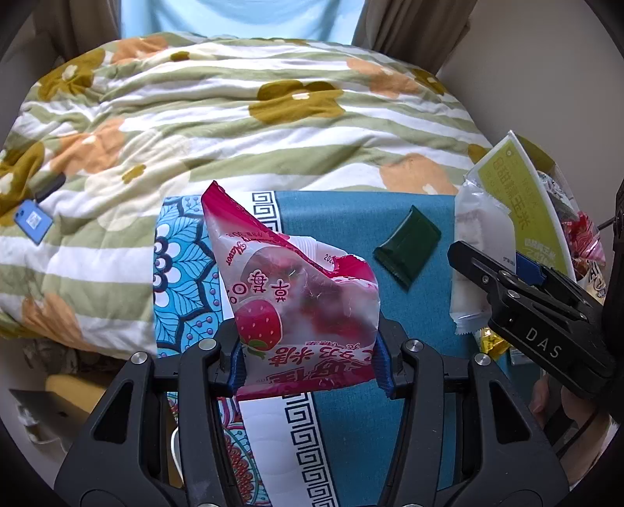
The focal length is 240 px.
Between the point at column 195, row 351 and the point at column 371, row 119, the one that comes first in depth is the point at column 195, row 351.
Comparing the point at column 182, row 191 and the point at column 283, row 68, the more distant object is the point at column 283, row 68.
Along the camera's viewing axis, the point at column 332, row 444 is 16 cm out.
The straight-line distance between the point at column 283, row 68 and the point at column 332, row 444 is 91 cm.
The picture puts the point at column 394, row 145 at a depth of 61 cm.
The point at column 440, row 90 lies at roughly 89 cm from the camera.
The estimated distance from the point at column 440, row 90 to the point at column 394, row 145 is 68 cm.
